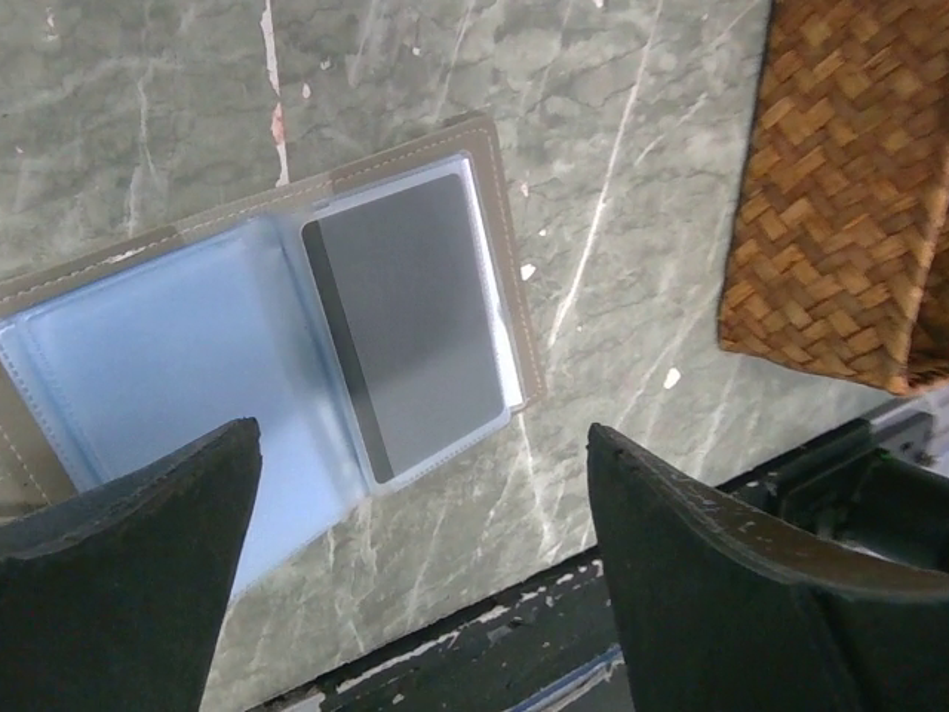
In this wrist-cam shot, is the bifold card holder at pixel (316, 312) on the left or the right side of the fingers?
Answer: Left, that's it.
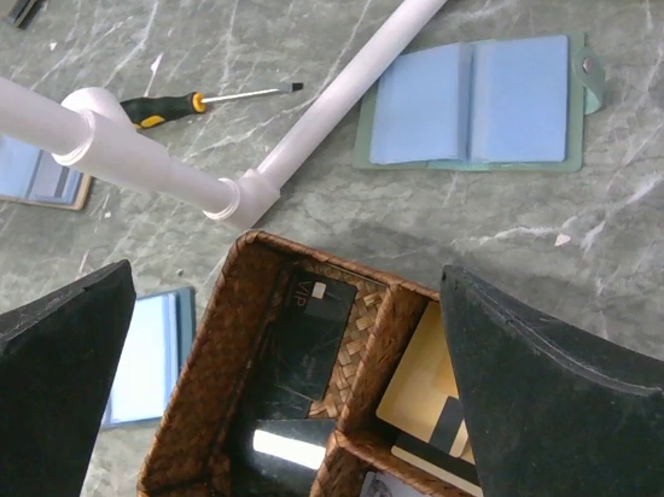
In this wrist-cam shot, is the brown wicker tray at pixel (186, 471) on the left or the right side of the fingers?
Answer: Left, that's it.
